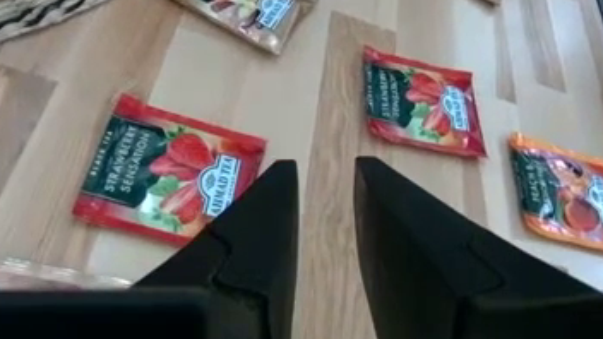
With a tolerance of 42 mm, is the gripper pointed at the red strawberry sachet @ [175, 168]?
no
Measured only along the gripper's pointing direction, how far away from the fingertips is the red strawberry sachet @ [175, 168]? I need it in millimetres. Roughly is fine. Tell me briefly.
The gripper's remaining advance to be level with the red strawberry sachet @ [175, 168] is 135 mm.
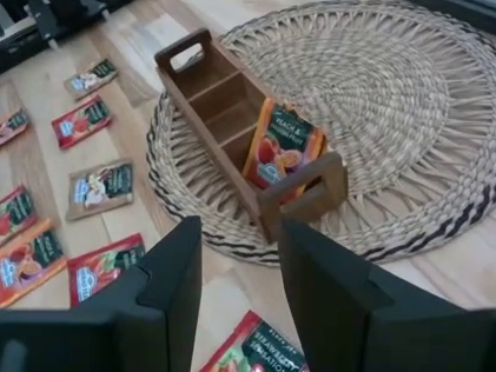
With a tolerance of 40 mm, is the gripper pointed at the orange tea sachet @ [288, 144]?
no
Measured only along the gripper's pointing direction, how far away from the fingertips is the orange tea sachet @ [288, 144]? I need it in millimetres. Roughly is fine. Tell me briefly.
The gripper's remaining advance to be level with the orange tea sachet @ [288, 144] is 201 mm.
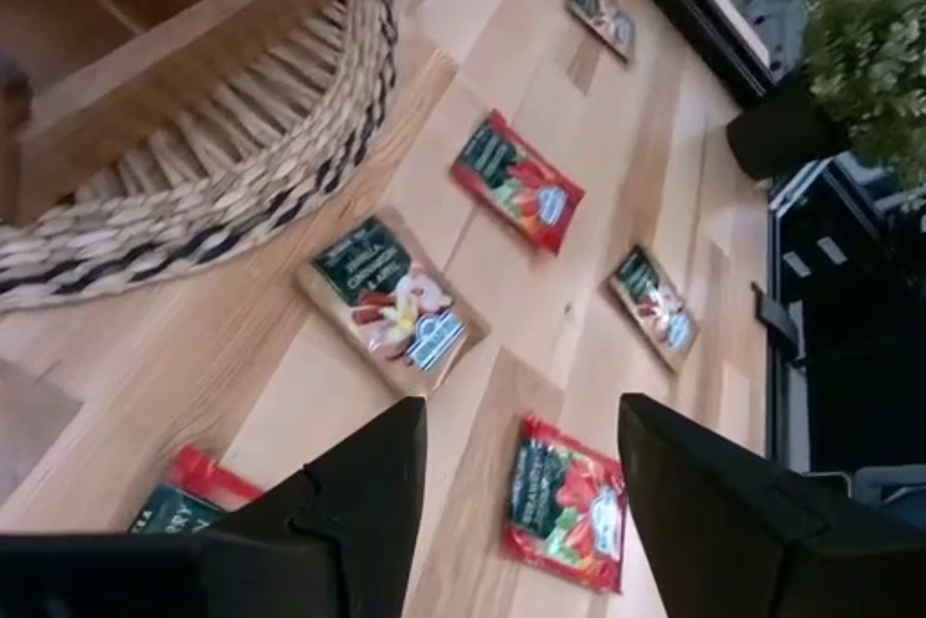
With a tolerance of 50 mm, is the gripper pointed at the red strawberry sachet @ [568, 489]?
no
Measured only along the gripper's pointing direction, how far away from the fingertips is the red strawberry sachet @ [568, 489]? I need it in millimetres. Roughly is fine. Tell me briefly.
The gripper's remaining advance to be level with the red strawberry sachet @ [568, 489] is 140 mm.
